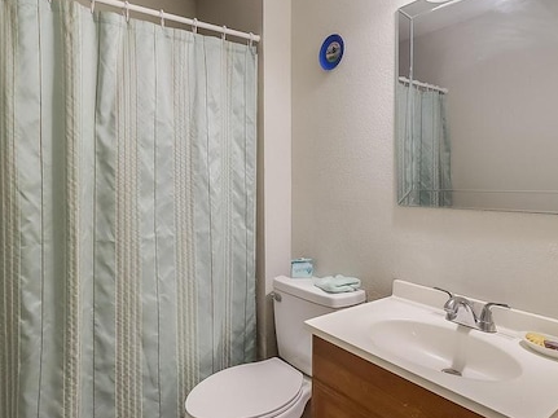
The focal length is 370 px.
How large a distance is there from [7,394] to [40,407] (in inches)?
4.7

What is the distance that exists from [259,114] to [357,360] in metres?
1.20

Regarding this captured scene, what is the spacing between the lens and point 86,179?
51.4 inches

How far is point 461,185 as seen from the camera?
1219 mm

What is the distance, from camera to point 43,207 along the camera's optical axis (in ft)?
4.05

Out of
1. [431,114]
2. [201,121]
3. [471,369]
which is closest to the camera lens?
[471,369]

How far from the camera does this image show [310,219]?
1772 mm

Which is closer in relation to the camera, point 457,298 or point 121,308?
point 457,298

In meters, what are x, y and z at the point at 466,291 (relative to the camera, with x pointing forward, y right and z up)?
(1.22, 0.60, -0.26)

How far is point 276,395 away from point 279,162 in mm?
1020

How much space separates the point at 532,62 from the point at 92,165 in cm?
145

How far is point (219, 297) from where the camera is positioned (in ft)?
5.48

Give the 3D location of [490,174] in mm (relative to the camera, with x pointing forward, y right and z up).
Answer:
(1152, 648, 110)

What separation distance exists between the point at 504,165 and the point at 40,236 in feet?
4.93

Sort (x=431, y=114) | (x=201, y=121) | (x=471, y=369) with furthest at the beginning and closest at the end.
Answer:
1. (x=201, y=121)
2. (x=431, y=114)
3. (x=471, y=369)

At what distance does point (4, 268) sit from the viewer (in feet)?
3.91

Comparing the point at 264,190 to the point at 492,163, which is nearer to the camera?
the point at 492,163

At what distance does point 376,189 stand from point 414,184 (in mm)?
167

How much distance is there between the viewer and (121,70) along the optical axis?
1.37 metres

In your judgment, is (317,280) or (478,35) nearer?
(478,35)

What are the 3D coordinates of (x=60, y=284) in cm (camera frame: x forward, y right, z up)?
(127, -77, -26)

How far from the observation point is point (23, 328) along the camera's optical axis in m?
1.21

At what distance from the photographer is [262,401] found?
53.4 inches
